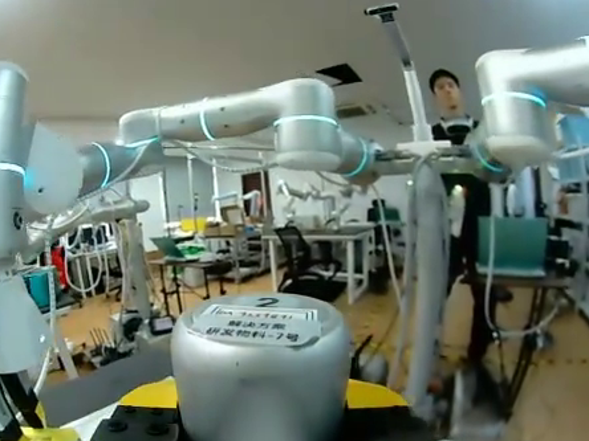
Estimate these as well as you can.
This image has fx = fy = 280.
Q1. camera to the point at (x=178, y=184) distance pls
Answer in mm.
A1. 4699

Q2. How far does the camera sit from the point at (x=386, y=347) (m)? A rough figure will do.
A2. 1.85

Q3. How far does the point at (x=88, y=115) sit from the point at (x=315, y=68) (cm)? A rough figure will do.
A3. 292

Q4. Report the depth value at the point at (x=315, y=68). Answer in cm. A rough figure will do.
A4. 287

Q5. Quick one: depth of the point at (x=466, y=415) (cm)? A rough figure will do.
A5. 69

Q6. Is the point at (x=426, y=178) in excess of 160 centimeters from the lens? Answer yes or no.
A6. no

